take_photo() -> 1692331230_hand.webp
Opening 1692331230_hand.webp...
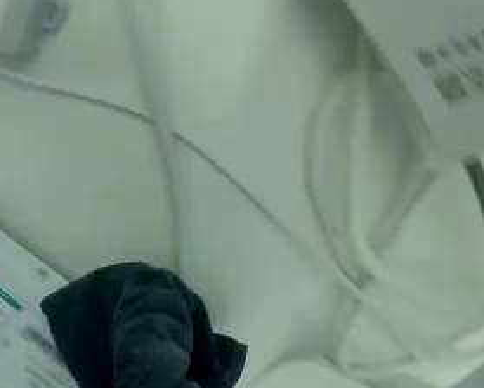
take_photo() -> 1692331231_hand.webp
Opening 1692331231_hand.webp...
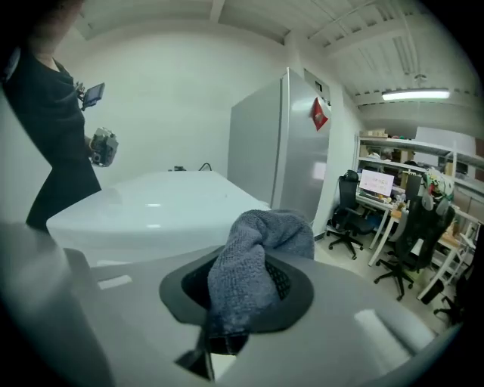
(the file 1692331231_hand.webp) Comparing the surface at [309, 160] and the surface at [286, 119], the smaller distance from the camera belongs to the surface at [286, 119].
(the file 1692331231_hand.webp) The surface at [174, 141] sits 803 millimeters from the camera.
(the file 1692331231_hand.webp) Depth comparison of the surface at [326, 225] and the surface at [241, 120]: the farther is the surface at [326, 225].
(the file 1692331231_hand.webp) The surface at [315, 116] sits 464 millimeters from the camera.
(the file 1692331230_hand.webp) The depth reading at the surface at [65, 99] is 116 millimeters.
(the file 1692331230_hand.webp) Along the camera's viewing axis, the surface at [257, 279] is 127 millimeters out.
